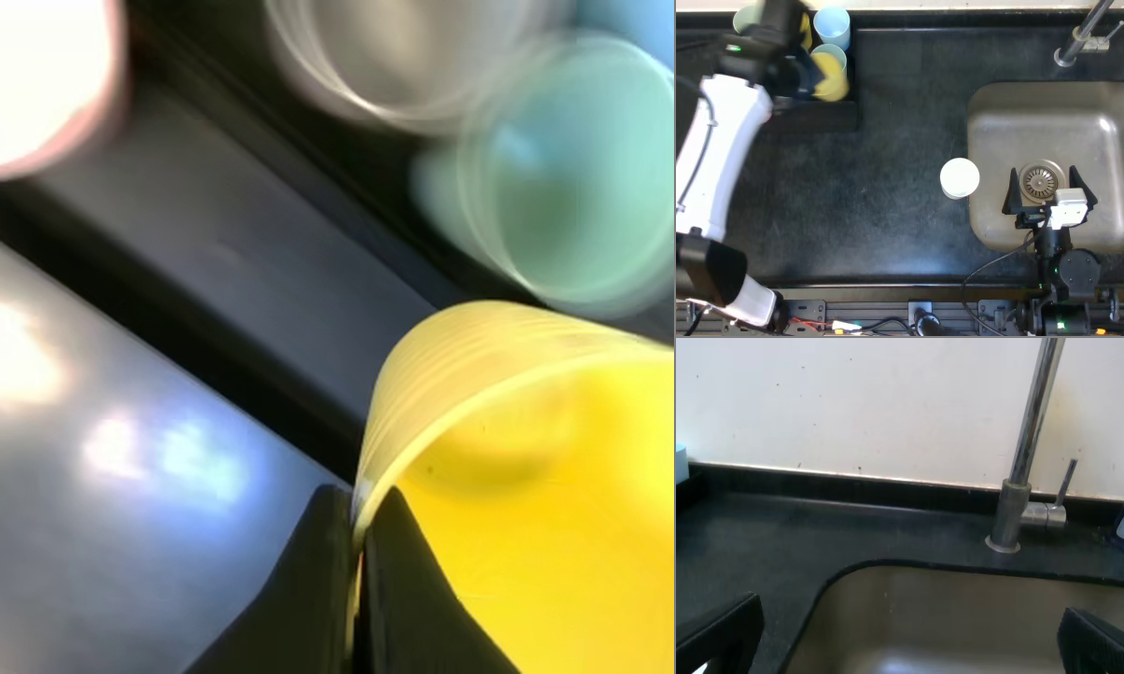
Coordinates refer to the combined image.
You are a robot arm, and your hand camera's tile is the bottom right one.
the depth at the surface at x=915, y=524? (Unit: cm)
42.7
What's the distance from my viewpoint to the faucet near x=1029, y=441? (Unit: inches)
13.3
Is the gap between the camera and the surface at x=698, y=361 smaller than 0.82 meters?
Yep
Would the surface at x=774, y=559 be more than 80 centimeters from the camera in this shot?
Nope
